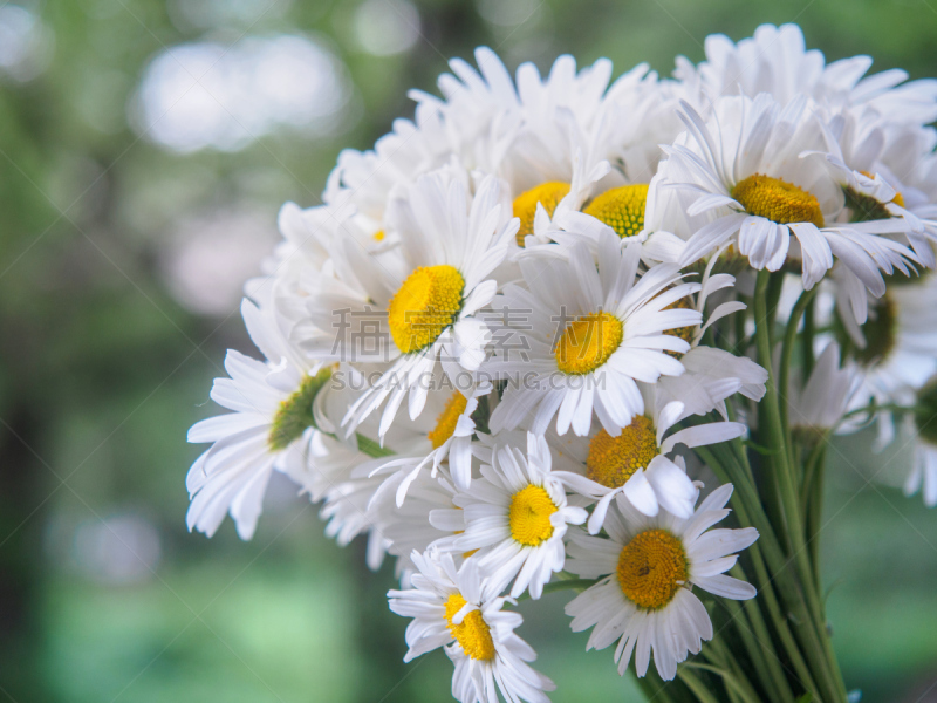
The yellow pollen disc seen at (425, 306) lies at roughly 145 millimeters from the camera.
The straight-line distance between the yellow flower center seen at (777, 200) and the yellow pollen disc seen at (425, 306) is 74 millimeters.
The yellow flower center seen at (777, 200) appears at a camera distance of 138 millimeters.
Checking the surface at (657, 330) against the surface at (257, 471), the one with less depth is the surface at (657, 330).
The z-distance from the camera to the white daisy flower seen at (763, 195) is 138 millimeters.
